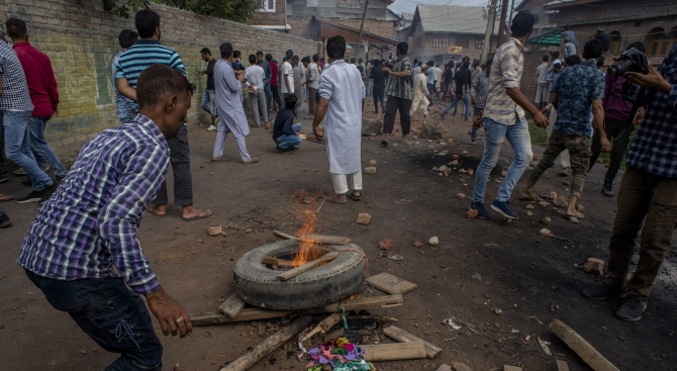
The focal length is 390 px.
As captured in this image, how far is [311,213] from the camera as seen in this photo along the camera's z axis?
15.2 ft

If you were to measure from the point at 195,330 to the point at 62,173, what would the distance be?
3946 millimetres

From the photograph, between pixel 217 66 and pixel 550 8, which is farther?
pixel 550 8

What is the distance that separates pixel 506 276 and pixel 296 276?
2000 millimetres

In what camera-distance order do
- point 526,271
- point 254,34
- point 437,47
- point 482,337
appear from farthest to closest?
point 437,47, point 254,34, point 526,271, point 482,337

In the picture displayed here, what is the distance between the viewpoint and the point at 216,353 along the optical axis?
2.46 metres

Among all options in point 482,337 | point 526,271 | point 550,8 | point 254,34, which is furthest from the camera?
point 550,8

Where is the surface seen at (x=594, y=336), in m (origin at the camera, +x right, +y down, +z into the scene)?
(1.80, 1.06, 2.75)

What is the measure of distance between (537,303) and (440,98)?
21.1 metres

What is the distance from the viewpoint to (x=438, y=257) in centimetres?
386

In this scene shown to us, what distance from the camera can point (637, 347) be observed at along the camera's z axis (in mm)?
2674

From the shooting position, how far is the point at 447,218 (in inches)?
190

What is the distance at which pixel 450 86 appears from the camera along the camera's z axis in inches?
901

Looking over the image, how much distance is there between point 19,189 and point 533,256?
656 cm

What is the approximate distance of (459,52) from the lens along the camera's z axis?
141 feet

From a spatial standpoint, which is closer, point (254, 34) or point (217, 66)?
point (217, 66)

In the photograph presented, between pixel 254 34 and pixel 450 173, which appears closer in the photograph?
pixel 450 173

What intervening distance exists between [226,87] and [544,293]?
562 centimetres

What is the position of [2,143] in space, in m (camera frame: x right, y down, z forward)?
(-4.71, -0.60, 5.49)

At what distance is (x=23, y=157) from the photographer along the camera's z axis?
15.7ft

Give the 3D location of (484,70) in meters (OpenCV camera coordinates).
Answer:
(3.86, -3.05, 10.36)

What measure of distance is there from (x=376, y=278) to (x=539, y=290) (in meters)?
1.38

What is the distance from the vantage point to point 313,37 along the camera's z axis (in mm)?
32688
